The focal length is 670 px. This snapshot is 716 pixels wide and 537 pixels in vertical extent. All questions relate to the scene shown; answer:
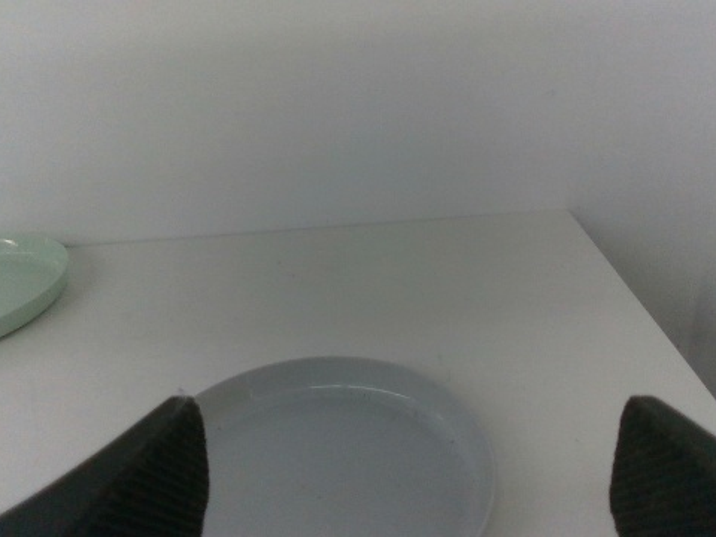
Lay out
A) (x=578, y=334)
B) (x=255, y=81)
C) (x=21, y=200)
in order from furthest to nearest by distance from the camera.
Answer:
(x=21, y=200), (x=255, y=81), (x=578, y=334)

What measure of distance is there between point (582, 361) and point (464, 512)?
0.507ft

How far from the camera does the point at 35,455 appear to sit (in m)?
0.39

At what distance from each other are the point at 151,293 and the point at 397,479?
0.29 metres

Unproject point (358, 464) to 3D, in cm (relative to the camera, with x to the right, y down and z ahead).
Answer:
(0.0, 10.5, 36.1)

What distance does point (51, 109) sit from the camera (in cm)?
60.4

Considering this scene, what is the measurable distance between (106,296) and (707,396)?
17.25 inches

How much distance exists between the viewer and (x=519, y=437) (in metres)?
0.37

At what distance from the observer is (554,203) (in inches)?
25.99

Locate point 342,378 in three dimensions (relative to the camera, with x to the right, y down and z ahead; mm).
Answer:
(-10, 68, 418)

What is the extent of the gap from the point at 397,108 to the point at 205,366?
0.970ft

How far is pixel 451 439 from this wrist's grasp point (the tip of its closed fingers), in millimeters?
263

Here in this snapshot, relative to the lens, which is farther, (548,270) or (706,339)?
(706,339)

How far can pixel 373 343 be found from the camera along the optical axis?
18.44 inches

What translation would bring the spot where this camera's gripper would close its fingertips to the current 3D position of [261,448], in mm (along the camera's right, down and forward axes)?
(-63, 68, 257)

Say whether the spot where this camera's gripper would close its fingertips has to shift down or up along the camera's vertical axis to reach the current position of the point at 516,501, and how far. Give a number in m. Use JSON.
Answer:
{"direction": "down", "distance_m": 0.083}

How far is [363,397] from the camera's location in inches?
16.09

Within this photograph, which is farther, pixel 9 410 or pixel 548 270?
pixel 548 270

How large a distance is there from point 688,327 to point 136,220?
23.18 inches

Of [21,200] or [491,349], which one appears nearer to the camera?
[491,349]

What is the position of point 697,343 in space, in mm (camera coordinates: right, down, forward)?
(358, 79, 706)

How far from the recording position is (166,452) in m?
0.10

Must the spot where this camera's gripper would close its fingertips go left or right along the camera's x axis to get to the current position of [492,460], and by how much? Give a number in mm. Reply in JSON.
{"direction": "right", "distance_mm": 58}

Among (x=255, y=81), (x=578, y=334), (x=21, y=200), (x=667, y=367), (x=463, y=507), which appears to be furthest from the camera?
(x=21, y=200)

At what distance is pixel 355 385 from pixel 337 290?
139 millimetres

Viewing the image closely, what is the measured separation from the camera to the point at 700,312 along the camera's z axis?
698 mm

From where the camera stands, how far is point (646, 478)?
0.10 metres
